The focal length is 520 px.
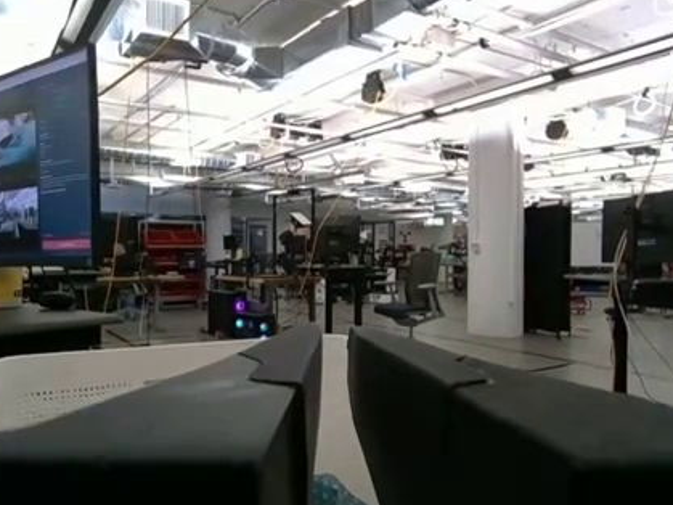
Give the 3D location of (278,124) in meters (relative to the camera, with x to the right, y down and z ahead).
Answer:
(-0.653, -1.420, 5.785)

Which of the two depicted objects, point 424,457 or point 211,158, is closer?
point 424,457

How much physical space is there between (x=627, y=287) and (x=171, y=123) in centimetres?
442.6

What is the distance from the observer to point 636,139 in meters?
5.744

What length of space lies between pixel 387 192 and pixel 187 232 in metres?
2.350

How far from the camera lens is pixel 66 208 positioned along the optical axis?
0.993m

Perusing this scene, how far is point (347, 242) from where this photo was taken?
525.6 cm

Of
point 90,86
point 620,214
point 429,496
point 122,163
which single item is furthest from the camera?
point 122,163

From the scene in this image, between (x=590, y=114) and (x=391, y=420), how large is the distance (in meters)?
6.559

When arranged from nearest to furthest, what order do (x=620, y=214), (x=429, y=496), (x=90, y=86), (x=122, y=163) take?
(x=429, y=496) < (x=90, y=86) < (x=620, y=214) < (x=122, y=163)

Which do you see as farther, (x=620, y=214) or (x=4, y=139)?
(x=620, y=214)

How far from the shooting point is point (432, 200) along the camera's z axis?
20.710 feet

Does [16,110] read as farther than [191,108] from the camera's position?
No

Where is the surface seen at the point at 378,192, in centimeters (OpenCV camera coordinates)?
(46.9, -69.8, 614.8)

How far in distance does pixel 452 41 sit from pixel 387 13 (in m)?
1.165

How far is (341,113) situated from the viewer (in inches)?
238.33

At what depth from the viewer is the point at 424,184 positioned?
6.275m

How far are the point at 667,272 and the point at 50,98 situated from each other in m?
3.315

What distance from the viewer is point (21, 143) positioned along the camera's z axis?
104.9 centimetres

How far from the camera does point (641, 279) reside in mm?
3130

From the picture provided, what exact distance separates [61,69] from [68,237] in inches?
13.26

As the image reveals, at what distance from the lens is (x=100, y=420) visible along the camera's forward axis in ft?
0.149

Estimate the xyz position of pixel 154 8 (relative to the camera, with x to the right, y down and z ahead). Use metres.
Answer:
(-1.367, -1.834, 3.809)
